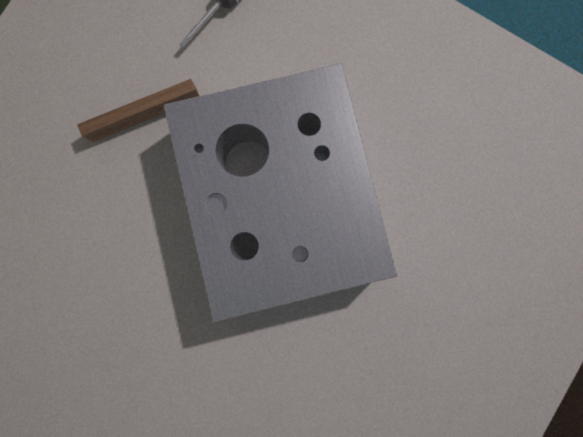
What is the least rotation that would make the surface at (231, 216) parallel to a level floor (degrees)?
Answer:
0 degrees
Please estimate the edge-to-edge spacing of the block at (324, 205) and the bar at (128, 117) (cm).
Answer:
1.6 centimeters
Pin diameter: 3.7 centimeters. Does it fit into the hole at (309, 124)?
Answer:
no
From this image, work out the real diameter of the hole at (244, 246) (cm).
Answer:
2.2 centimeters
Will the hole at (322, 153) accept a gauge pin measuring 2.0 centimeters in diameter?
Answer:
no
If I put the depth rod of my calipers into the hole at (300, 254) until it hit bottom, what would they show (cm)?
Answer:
1.6 centimeters
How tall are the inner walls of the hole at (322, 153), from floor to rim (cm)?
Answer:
2.6 centimeters
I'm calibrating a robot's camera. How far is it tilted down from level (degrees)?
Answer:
86 degrees
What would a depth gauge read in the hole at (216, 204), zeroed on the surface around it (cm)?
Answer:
0.6 centimeters
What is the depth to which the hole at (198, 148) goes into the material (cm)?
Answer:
1.1 centimeters
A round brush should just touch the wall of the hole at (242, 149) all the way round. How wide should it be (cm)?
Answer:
4.3 centimeters
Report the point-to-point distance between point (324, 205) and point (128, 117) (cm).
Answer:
19.2 centimeters
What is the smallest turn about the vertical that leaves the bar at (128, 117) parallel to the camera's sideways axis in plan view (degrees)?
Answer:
23 degrees
